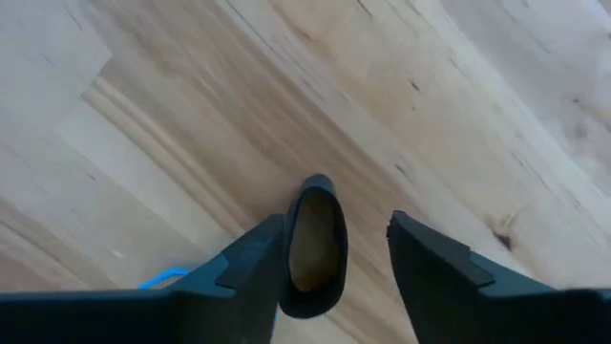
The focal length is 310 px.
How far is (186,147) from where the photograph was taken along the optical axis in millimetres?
120

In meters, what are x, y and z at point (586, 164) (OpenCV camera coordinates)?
(0.116, -0.003, 0.129)

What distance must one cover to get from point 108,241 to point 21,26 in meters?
0.084

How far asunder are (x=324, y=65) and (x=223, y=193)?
6.3 centimetres

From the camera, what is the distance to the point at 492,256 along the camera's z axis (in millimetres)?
136

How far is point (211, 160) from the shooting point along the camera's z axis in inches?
4.77

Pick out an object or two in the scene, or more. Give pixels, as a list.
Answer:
- small black rubber band [314, 240]

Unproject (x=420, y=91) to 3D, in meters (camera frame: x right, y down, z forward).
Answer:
(0.042, -0.031, 0.120)

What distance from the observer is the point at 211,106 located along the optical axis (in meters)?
0.117

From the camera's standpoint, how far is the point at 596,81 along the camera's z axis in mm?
123

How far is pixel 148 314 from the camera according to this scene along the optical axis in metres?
0.034

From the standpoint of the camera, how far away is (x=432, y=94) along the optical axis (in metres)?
0.120

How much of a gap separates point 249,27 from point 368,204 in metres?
0.082

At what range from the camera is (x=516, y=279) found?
0.062 m

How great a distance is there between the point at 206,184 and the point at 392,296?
3.68 inches
